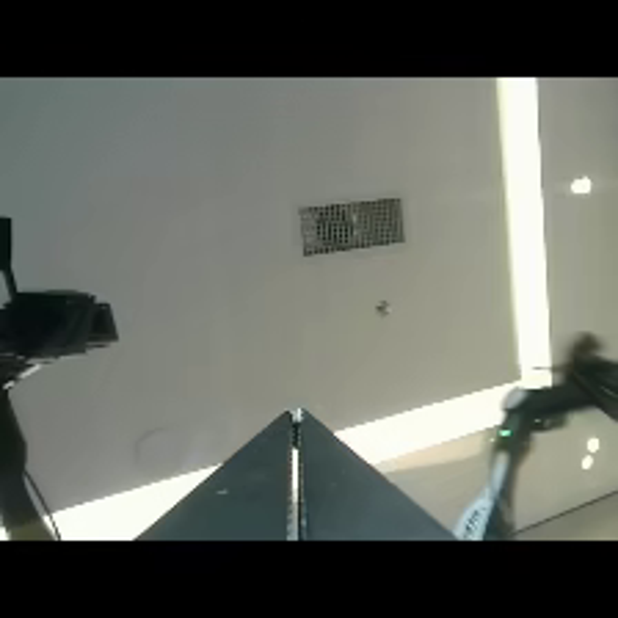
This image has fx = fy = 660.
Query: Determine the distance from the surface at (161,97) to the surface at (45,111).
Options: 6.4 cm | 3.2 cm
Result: 6.4 cm
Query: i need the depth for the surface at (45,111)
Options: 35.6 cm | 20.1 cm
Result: 35.6 cm
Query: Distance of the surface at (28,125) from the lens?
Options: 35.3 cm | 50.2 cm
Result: 35.3 cm
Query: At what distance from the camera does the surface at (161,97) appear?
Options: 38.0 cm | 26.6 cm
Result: 38.0 cm
